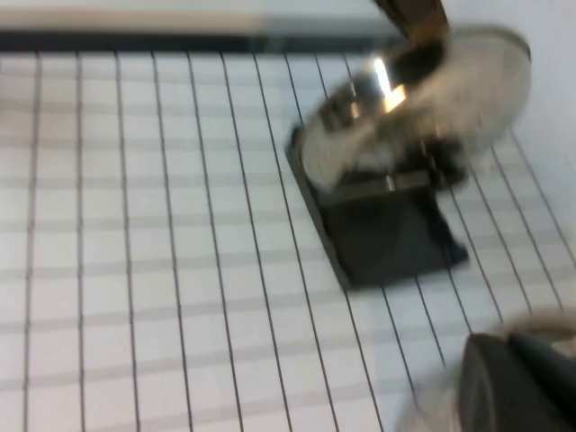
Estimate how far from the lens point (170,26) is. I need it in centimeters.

67.0 cm

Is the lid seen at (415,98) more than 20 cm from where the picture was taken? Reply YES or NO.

YES

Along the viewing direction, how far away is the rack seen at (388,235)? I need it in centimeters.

58.9 cm

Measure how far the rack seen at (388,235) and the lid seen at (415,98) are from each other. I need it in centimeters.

20.7 cm

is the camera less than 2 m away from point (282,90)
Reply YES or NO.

YES

